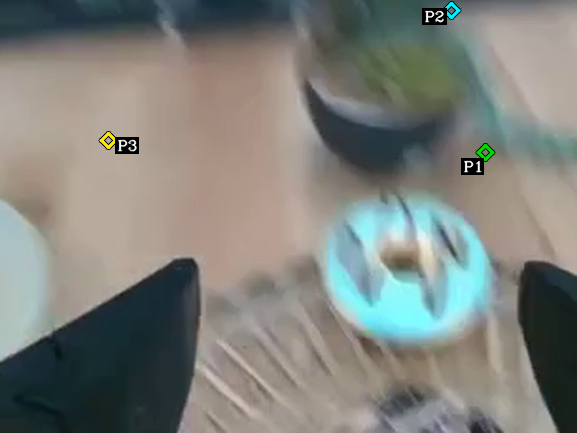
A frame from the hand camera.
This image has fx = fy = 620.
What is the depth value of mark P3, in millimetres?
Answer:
about 419 millimetres
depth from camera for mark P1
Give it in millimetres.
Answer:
about 385 millimetres
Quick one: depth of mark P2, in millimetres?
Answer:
about 492 millimetres
